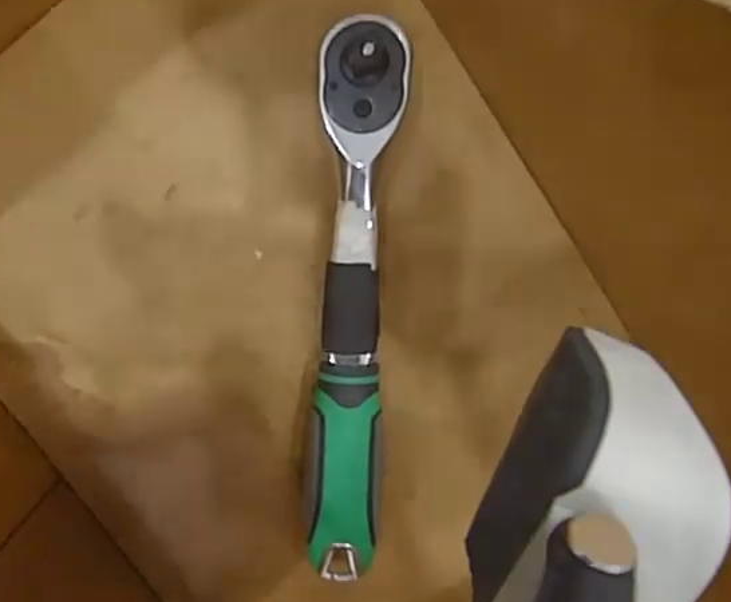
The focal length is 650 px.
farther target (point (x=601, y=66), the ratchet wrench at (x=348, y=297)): the ratchet wrench at (x=348, y=297)
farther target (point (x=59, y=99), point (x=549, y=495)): point (x=59, y=99)
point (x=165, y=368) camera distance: 24.7 cm
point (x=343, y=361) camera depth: 23.7 cm
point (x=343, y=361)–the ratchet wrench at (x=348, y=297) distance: 2.4 cm
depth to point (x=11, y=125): 22.2 cm
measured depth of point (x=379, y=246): 24.4 cm
